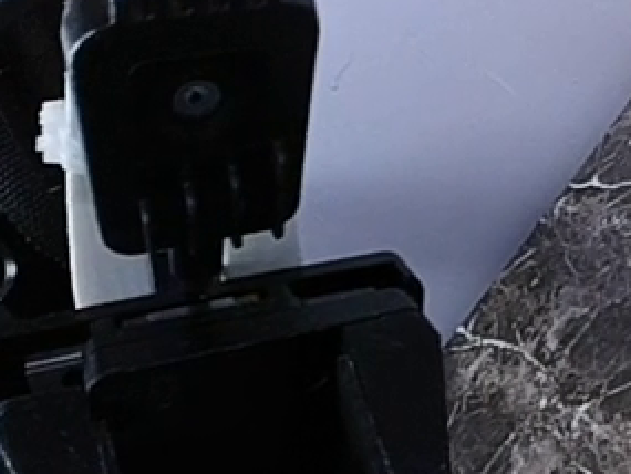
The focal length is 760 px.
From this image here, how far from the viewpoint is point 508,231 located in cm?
69.6

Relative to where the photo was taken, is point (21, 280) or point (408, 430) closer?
point (408, 430)

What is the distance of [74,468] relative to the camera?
123mm

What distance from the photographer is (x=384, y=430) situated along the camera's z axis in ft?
0.440

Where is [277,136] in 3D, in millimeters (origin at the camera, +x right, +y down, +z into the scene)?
(-6, -16, 118)

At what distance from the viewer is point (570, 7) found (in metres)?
0.675

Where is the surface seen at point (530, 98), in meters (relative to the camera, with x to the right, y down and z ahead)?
(0.198, -0.131, 0.682)

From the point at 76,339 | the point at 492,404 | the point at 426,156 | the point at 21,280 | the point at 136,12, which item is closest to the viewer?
the point at 136,12

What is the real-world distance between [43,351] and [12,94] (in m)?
0.071

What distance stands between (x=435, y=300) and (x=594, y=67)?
273 millimetres

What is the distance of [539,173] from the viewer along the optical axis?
0.692 metres

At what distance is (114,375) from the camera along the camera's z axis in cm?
14.0

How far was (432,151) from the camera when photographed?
2.227 feet

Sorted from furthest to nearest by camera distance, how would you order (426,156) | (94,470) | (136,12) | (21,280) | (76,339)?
1. (426,156)
2. (21,280)
3. (76,339)
4. (94,470)
5. (136,12)

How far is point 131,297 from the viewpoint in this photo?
0.537 feet

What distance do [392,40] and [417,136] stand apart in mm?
89

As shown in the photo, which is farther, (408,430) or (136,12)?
(408,430)

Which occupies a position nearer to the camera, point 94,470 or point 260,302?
point 94,470

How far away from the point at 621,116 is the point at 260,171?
1.971 ft

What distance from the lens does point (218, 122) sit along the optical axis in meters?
0.113

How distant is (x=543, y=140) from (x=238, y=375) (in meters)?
0.597

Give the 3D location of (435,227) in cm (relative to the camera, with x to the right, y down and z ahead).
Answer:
(10.9, -0.9, 68.8)
